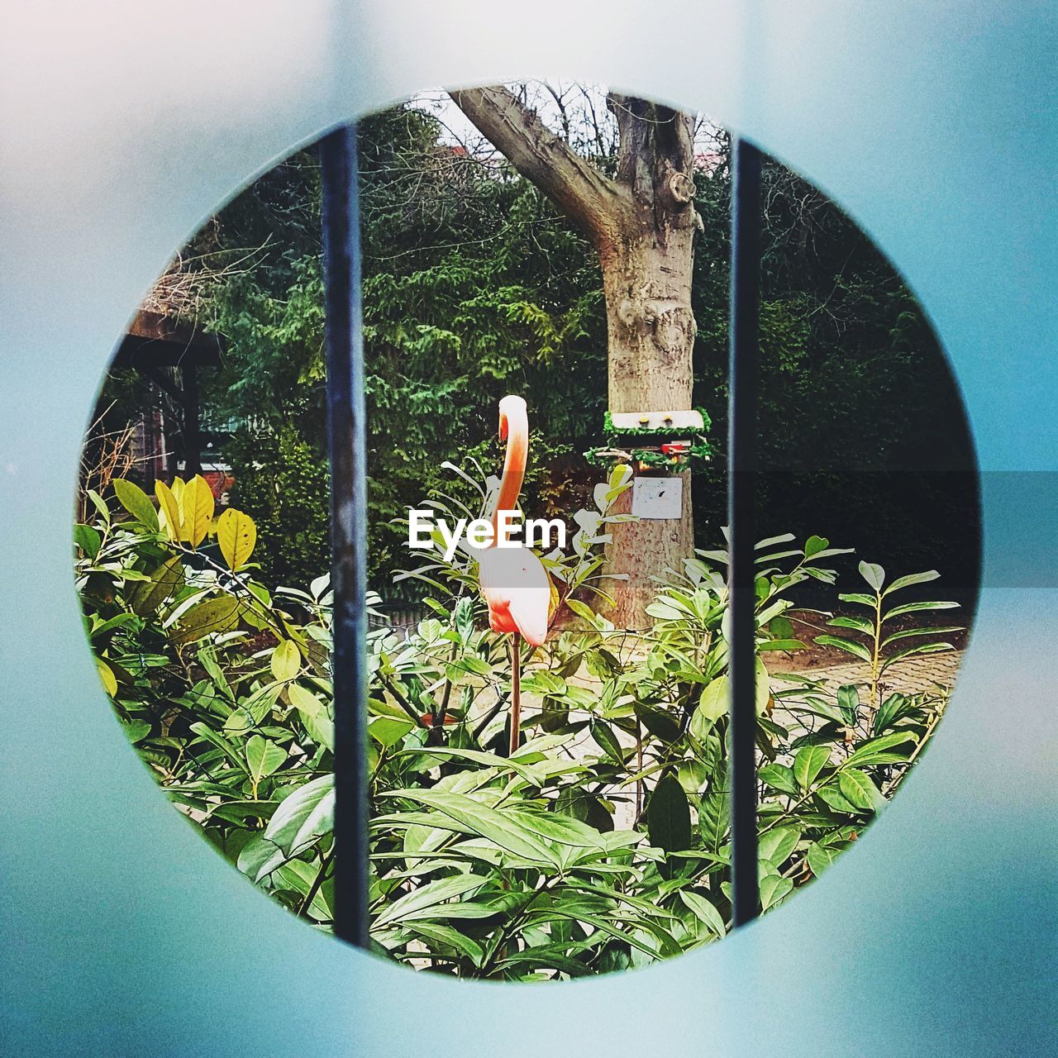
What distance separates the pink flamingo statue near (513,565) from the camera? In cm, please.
It's about 307.9 cm away.
